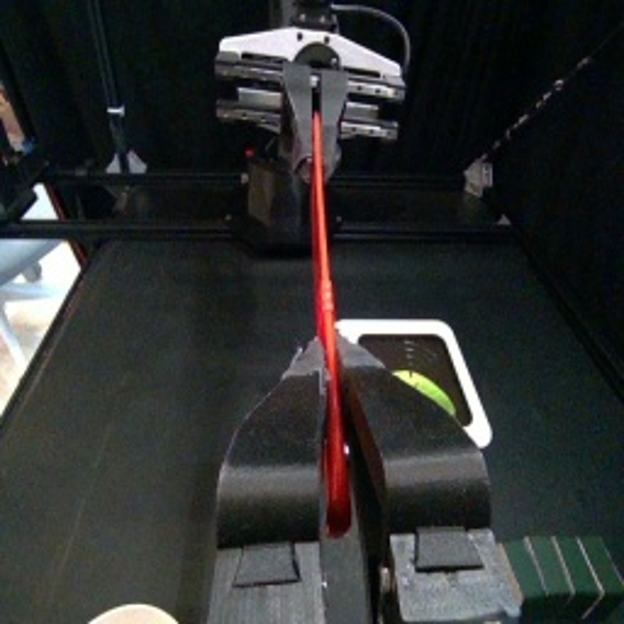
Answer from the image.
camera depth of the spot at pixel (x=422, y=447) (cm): 7.6
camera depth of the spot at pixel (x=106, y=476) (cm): 36.3
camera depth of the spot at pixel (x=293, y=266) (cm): 61.9
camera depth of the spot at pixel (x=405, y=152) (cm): 80.4
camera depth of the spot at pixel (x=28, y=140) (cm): 70.3
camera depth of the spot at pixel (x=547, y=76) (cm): 64.1
